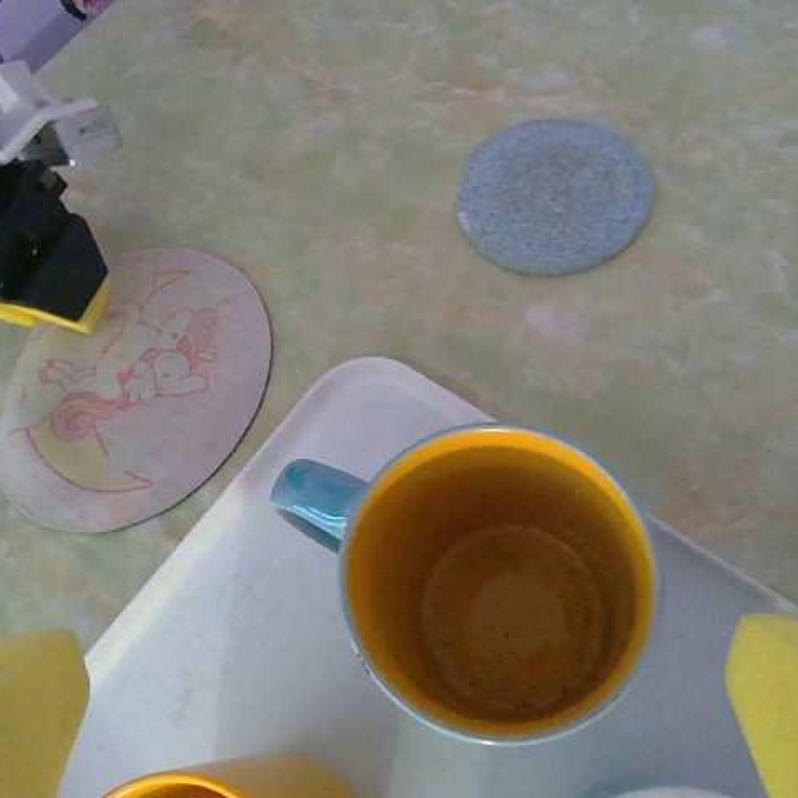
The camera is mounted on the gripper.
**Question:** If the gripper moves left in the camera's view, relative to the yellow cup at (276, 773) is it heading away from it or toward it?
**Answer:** toward it

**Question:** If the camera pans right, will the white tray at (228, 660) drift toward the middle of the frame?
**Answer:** no

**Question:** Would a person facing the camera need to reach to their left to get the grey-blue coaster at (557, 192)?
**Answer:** yes

